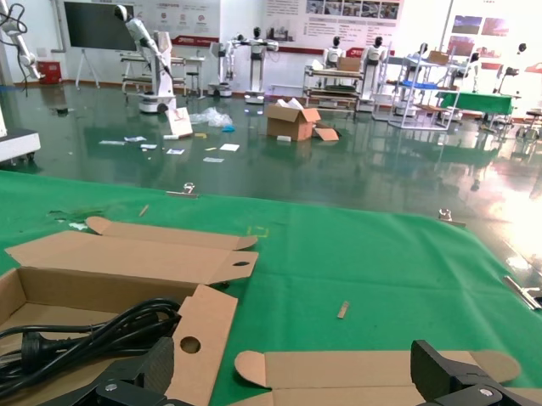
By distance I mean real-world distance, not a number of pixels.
The direct distance between the spot at x=473, y=165 and the spot at x=101, y=188 works out to three hundred ninety-two centimetres.
Measured in 3D, the distance from the spot at x=292, y=250 to the spot at x=461, y=135 is five hundred ten centimetres.
As the crow flies, the spot at x=134, y=109 to the spot at x=494, y=350 is five hundred nineteen centimetres.
